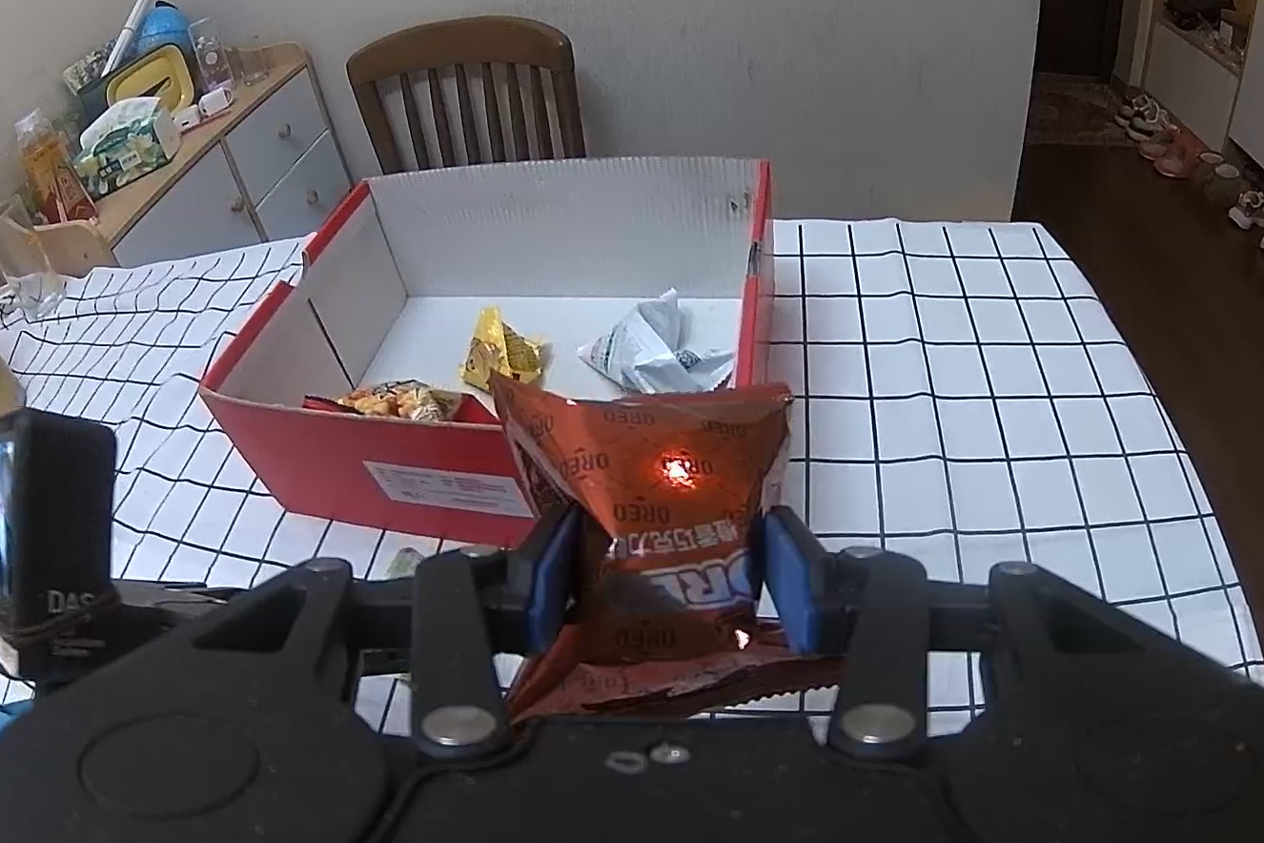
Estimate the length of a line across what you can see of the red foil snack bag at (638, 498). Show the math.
Real span ≈ 5.1 cm
Opposite edges: (634, 662), (641, 396)
Apparent span = √((641 − 634)² + (662 − 396)²) = 266 px
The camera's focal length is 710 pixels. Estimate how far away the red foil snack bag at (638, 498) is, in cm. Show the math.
Depth = focal length × real span ÷ apparent span = 710 × 5.1 ÷ 266 = 13.6 cm
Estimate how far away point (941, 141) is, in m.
1.159
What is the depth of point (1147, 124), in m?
2.052
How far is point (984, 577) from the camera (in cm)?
30.6
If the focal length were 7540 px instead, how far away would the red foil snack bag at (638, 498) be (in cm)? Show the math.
Depth = focal length × real span ÷ apparent span = 7540 × 5.1 ÷ 266 = 144.6 cm
